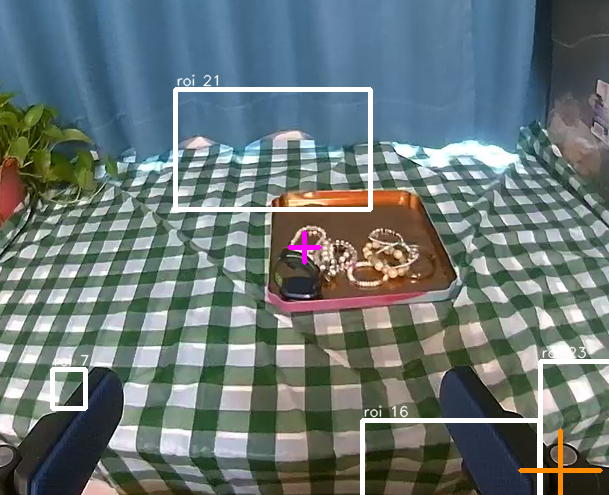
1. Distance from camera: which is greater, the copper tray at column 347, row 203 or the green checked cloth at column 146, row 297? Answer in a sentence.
Seen from the camera, of the copper tray at column 347, row 203 and the green checked cloth at column 146, row 297 the further one is the copper tray.
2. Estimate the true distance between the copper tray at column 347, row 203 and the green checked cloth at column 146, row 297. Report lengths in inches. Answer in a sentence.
The Euclidean distance from the copper tray at column 347, row 203 to the green checked cloth at column 146, row 297 measures 14.3 inches.
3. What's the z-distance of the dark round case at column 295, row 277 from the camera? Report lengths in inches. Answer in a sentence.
Measured from the camera, the dark round case at column 295, row 277 is 20.5 inches away.
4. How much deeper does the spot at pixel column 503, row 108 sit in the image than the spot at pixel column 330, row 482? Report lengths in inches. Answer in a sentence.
The front-to-back separation from the spot at pixel column 330, row 482 back to the spot at pixel column 503, row 108 is 13.4 inches.
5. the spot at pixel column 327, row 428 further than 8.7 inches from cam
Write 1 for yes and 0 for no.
1
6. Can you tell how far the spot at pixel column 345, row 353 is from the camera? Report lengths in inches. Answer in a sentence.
The image puts the spot at pixel column 345, row 353 at a depth of 17.6 inches.
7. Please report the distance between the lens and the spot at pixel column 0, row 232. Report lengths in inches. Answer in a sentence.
Along the camera's viewing axis, the spot at pixel column 0, row 232 is 24.0 inches out.
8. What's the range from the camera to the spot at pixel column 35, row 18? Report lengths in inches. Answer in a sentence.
The z-distance from the camera to the spot at pixel column 35, row 18 is 23.8 inches.
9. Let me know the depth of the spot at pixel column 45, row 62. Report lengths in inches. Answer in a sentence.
The estimated depth of the spot at pixel column 45, row 62 from the camera is 26.4 inches.
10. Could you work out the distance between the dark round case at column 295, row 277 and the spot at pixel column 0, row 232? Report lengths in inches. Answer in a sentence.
Measured point to point, the dark round case at column 295, row 277 and the spot at pixel column 0, row 232 are 22.6 inches apart.
